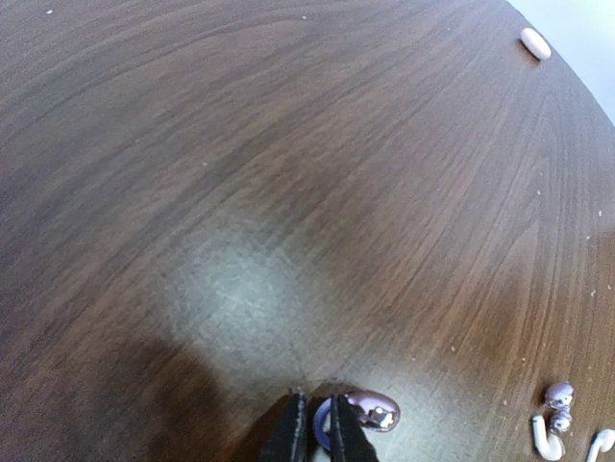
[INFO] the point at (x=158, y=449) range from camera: 8 cm
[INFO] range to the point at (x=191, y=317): 10 cm
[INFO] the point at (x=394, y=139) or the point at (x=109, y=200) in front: the point at (x=109, y=200)
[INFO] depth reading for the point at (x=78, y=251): 9 cm
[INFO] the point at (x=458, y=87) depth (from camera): 19 cm
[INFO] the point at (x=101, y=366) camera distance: 8 cm
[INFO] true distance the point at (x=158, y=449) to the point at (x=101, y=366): 3 cm
